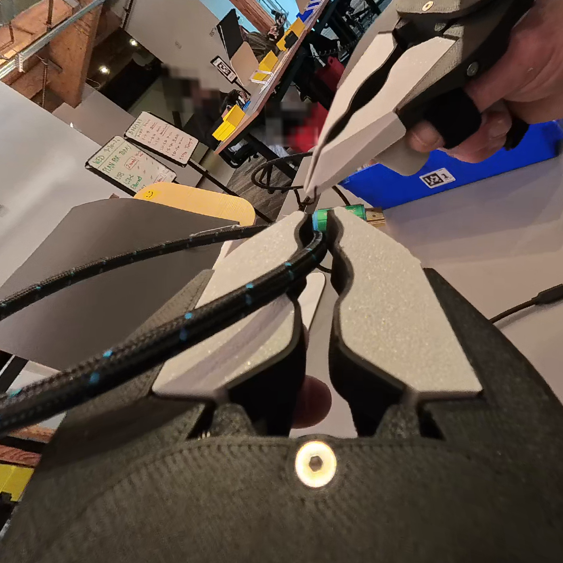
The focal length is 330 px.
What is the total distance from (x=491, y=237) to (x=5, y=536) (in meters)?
0.41

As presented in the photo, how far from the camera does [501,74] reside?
0.14m

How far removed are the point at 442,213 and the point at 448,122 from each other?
12.12 inches

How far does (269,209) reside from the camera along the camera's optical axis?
3192mm

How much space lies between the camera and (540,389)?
6.1cm

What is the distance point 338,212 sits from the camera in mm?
117

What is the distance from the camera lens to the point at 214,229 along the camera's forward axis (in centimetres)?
53.7

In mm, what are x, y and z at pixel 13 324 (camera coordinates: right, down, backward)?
(-398, 55, -558)

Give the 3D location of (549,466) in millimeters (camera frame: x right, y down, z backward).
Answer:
(43, 29, -52)

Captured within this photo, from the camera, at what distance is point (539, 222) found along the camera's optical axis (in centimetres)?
30.8

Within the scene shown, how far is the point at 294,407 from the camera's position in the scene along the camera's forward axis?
0.11 metres

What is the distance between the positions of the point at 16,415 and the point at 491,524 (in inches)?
2.83

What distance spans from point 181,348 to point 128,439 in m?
0.02

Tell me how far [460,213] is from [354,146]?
12.35 inches

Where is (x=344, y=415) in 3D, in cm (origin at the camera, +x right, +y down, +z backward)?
(8.0, 15.6, -41.2)

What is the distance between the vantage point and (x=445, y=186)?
1.383 feet

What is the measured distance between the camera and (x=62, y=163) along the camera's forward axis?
4.25 meters
